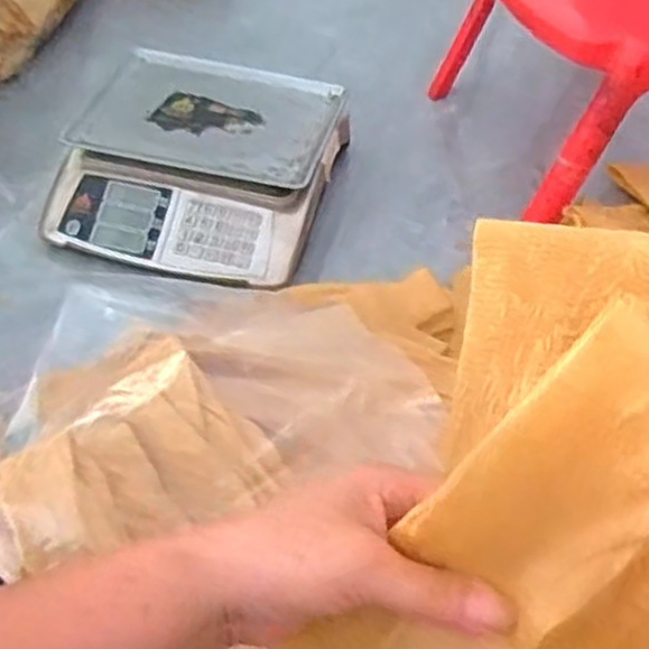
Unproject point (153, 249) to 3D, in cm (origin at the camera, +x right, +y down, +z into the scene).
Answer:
(-21.9, -9.9, 108.1)

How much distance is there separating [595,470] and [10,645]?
219 millimetres

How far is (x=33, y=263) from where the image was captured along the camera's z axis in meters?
1.097

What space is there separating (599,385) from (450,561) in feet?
0.366

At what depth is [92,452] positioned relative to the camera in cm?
70.9

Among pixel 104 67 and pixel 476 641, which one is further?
pixel 104 67

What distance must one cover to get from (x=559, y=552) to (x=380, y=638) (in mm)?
92

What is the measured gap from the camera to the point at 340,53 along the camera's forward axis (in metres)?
1.404

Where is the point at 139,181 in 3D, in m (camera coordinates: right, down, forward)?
(-0.242, -0.192, 1.105)

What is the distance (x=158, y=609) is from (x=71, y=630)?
0.101ft

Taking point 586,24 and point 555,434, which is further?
point 586,24

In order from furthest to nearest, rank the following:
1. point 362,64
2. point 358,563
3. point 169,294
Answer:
point 362,64
point 169,294
point 358,563

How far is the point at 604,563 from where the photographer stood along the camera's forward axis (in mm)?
295

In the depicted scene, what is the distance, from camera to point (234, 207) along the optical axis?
3.533 feet

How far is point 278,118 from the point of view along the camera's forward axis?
1.141m

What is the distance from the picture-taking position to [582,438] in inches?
11.06

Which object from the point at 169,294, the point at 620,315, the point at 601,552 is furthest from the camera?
the point at 169,294

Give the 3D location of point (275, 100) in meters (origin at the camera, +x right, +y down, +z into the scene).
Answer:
(-0.068, -0.323, 1.165)

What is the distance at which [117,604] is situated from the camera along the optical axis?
0.318 meters

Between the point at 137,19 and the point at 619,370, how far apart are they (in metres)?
1.407

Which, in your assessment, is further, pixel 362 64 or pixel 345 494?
pixel 362 64

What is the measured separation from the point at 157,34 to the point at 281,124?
1.536 ft

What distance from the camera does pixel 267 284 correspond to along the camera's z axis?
1.056 meters
